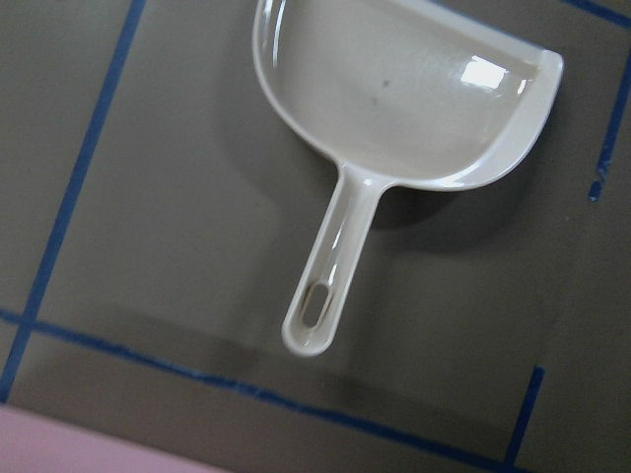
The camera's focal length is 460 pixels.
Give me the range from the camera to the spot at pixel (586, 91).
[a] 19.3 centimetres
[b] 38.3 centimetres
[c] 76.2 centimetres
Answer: b
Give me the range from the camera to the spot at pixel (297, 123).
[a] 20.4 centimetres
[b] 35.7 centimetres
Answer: b
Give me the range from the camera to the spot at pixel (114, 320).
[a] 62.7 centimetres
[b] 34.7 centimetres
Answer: b
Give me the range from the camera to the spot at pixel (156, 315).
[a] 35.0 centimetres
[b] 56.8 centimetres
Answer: a
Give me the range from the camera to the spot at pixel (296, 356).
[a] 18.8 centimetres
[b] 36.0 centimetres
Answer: b
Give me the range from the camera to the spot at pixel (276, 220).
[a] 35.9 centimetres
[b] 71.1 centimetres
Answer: a
